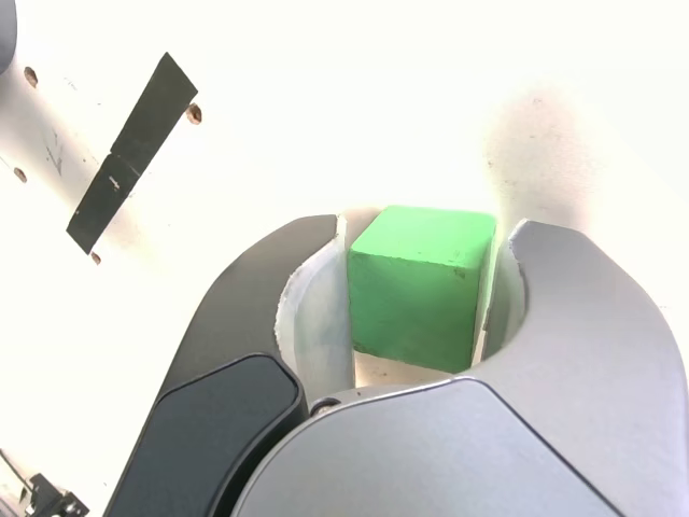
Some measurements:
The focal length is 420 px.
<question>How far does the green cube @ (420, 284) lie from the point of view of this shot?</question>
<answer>Roughly 12.3 cm from the viewpoint.</answer>
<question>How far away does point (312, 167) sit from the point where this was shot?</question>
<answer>That's 16.5 cm.</answer>
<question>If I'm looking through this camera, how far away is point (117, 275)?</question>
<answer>Maybe 25.6 cm.</answer>
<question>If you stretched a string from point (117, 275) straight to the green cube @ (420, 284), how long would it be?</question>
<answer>Approximately 20.8 cm.</answer>
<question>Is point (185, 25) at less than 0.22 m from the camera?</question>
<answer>Yes.</answer>
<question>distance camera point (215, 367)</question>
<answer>Roughly 7.3 cm from the viewpoint.</answer>
